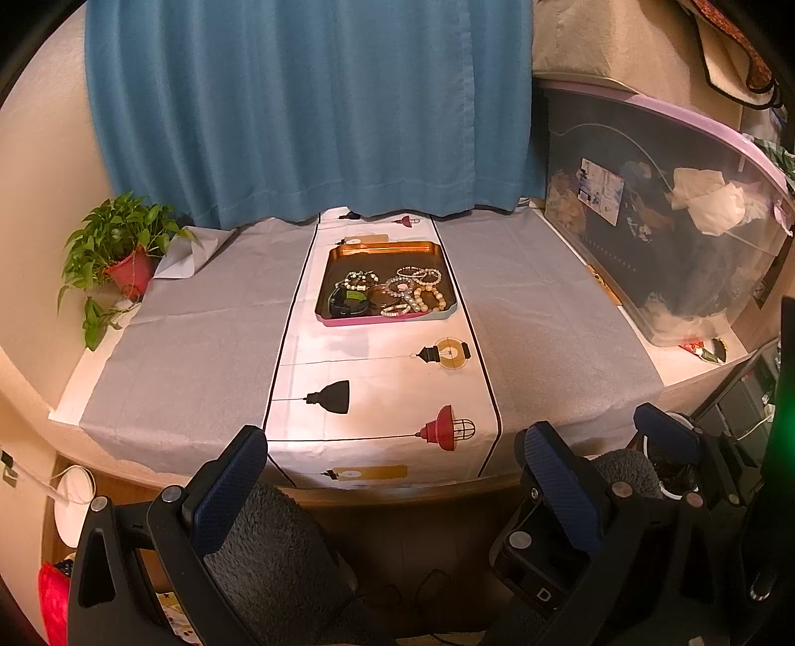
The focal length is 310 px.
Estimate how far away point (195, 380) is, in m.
0.456
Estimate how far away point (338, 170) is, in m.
0.758
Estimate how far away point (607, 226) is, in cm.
52.3
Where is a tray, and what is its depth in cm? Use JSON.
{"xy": [382, 259], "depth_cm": 67.8}
